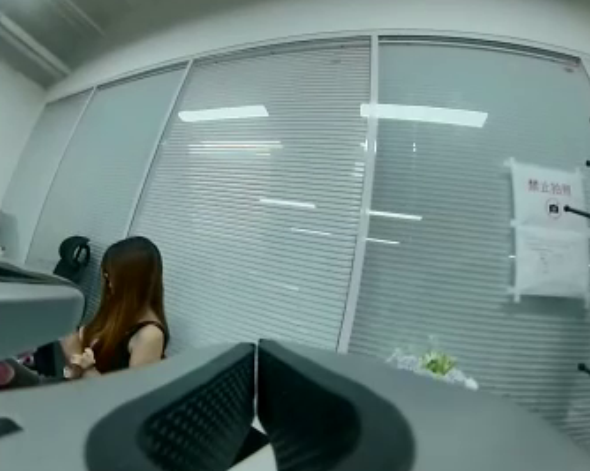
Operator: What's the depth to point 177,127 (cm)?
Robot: Somewhere near 120.8 cm.
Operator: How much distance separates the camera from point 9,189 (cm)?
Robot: Close to 171.8 cm.
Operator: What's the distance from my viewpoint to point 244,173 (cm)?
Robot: It's roughly 104.7 cm from the lens.
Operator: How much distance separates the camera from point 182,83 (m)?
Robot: Its depth is about 1.267 m.
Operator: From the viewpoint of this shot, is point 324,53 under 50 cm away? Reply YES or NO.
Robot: NO.
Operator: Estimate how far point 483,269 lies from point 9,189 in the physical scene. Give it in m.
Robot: About 3.551 m apart.
